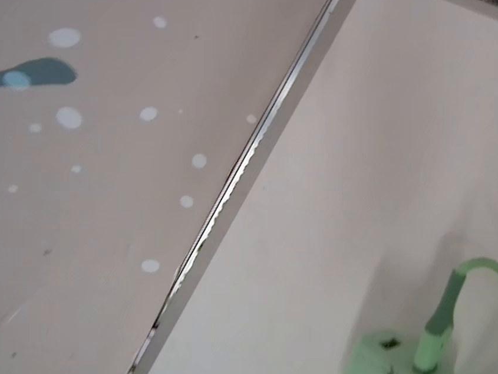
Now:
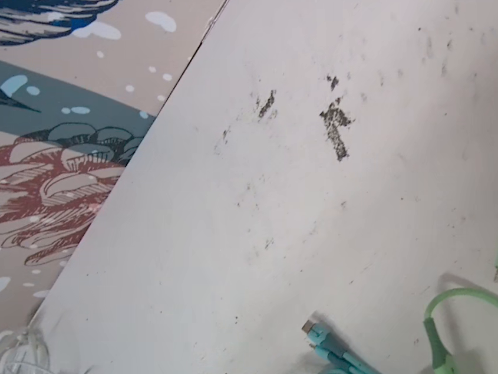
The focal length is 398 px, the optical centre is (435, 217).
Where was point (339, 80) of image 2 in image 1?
out of view
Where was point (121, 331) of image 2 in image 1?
out of view
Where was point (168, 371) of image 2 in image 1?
out of view
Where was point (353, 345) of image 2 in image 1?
out of view
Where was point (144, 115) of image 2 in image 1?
out of view
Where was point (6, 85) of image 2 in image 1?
out of view
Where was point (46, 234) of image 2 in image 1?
out of view
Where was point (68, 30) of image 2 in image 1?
out of view
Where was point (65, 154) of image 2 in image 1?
out of view
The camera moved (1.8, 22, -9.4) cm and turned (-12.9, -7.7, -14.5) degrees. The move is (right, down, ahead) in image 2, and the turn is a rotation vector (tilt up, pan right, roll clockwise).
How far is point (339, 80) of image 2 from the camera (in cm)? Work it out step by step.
Same point in image 1: out of view, so can't triangulate
Depth ≈ 30.4 cm
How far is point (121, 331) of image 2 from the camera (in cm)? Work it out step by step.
Same point in image 1: out of view, so can't triangulate
Depth ≈ 43.9 cm
